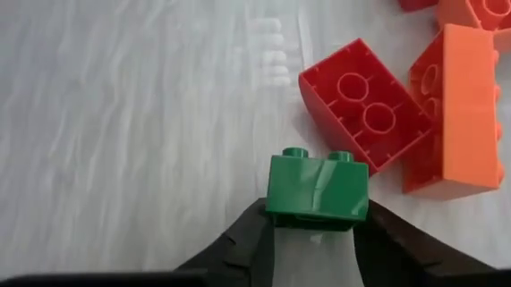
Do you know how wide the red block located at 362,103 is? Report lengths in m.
Around 0.04 metres, I'd say.

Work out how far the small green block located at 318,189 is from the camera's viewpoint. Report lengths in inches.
Roughly 3 inches from the viewpoint.

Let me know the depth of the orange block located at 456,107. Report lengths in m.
0.10 metres from the camera.

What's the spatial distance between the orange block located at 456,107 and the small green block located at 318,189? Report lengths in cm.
About 6 centimetres apart.

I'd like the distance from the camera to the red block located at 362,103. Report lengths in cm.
That's 11 centimetres.

